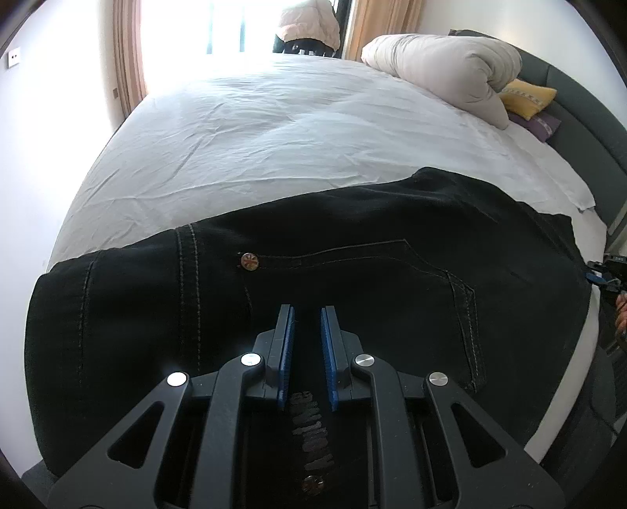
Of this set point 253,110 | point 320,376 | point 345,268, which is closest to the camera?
point 320,376

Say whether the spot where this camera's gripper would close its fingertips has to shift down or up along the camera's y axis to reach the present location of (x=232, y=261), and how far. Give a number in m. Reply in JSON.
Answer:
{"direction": "up", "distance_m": 0.030}

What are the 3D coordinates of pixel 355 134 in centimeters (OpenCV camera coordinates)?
(6.7, -17.3, 31.7)

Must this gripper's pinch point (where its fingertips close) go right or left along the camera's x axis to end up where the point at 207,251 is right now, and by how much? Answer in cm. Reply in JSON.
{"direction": "left", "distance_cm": 5.7}

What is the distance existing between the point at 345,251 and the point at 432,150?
332 mm

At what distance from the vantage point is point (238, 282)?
12.9cm

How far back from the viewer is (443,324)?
14.0cm

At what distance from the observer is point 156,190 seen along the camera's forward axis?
0.613 ft

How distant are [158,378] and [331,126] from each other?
0.356m

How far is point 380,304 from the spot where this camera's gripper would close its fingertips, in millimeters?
46

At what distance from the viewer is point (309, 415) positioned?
10.3cm

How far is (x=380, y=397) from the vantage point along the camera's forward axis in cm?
5.8

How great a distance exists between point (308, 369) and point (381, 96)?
0.685 metres

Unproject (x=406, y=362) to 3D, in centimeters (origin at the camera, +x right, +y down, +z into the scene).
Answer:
(5.6, 6.2, 12.1)

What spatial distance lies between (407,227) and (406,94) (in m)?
0.798

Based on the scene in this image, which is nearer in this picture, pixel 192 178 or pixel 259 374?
pixel 259 374

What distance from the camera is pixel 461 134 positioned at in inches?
19.93

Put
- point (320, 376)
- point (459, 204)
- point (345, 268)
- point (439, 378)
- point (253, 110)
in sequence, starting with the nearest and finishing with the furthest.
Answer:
1. point (439, 378)
2. point (320, 376)
3. point (345, 268)
4. point (459, 204)
5. point (253, 110)

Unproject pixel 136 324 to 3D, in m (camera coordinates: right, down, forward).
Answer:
(-0.085, 0.035, 0.093)

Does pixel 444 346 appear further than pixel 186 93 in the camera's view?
No

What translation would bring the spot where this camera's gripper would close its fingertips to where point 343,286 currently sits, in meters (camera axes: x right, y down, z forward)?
(0.021, -0.015, 0.014)

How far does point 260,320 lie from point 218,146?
0.218 meters

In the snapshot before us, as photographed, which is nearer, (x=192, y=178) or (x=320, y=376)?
(x=320, y=376)

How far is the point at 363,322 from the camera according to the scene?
0.133 metres

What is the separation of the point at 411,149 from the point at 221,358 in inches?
14.76

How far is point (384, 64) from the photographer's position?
114.9 centimetres

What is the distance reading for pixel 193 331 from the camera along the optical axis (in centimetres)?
10.3
